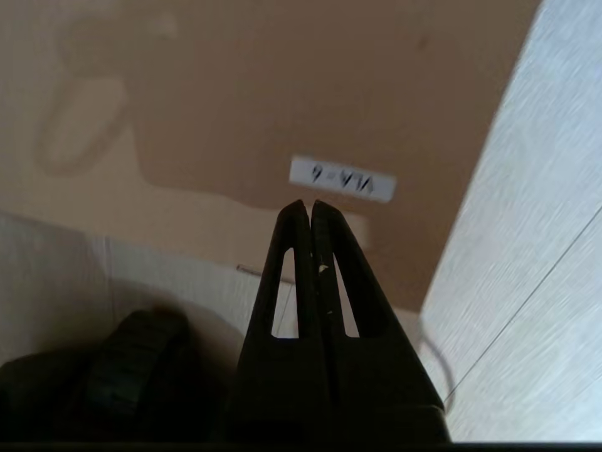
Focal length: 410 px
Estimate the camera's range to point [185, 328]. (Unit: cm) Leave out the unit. 43.9
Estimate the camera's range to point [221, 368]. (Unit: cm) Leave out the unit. 48.5
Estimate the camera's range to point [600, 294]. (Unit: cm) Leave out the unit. 33.7
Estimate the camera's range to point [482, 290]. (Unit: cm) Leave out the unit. 35.7
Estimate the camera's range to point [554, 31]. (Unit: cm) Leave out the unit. 24.5
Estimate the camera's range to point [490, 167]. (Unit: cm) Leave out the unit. 29.7
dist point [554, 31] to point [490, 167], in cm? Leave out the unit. 9.0
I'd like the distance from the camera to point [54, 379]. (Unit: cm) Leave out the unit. 38.8
